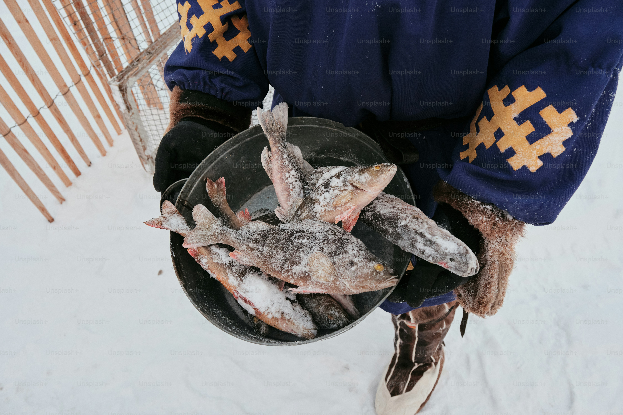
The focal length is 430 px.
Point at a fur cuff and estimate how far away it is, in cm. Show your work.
Pixel: (489, 252)
Edge pixels: (476, 200), (495, 312)
Apparent size = sqrt((495 - 476)^2 + (312 - 200)^2) = 114 px
Actual size: about 15.0 cm
Distance = focal length * actual size / apparent size = 430 * 15.0 / 114 = 56.6 cm
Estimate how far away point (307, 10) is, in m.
0.554
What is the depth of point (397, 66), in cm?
53.8
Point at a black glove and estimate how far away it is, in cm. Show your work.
Pixel: (436, 273)
Edge pixels: (409, 304), (466, 219)
Apparent size = sqrt((466 - 409)^2 + (304 - 219)^2) = 102 px
Actual size: about 13.8 cm
Distance = focal length * actual size / apparent size = 430 * 13.8 / 102 = 58.2 cm
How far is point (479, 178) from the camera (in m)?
0.519
